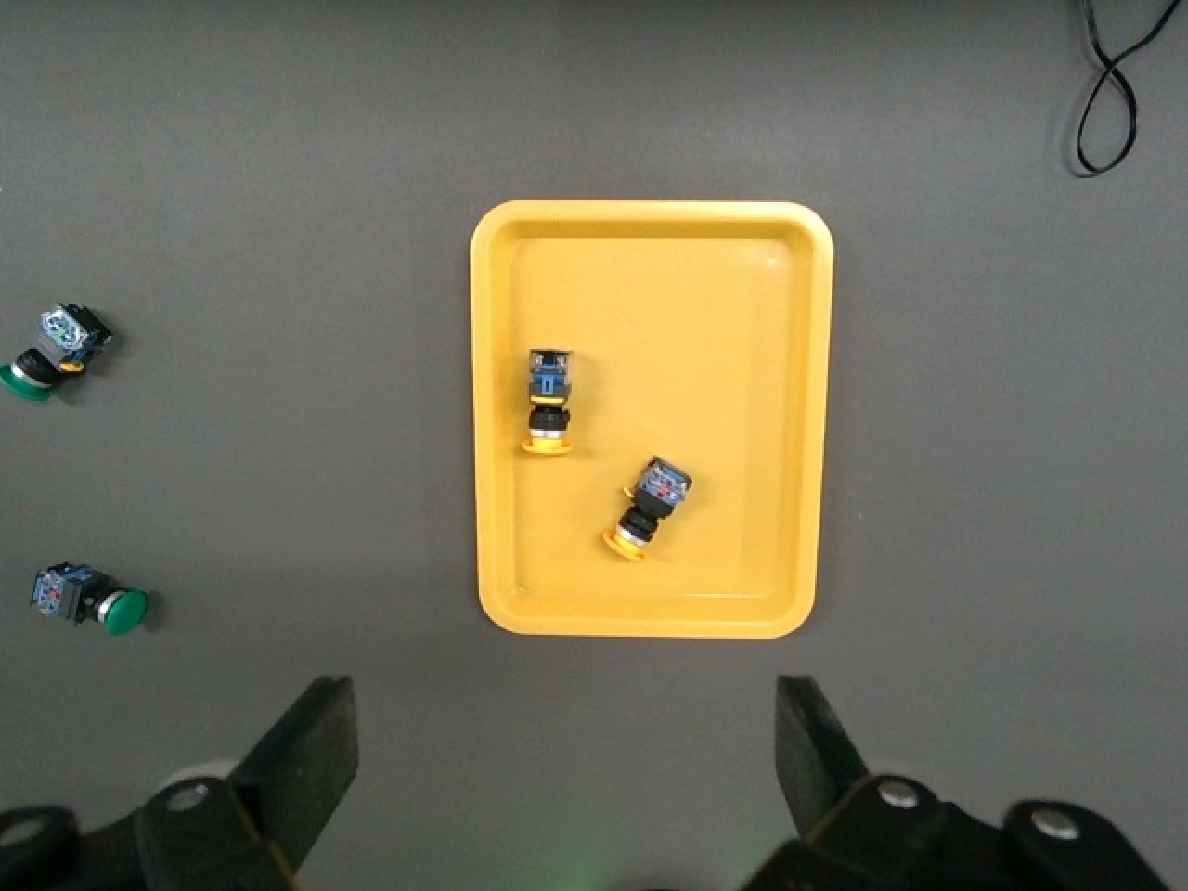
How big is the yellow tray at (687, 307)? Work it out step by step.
Real size ~ 33.2 cm
Opposite edges: (647, 634), (653, 202)
Size in the image = sqrt((653 - 647)**2 + (634 - 202)**2) = 432 px
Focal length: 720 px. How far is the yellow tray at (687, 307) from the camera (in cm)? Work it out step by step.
Depth = focal length * real size / size in the image = 720 * 33.2 / 432 = 55.3 cm
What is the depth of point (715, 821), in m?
0.63
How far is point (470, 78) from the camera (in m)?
0.54
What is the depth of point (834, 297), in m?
0.55
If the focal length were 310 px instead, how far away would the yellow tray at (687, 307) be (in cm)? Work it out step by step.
Depth = focal length * real size / size in the image = 310 * 33.2 / 432 = 23.8 cm
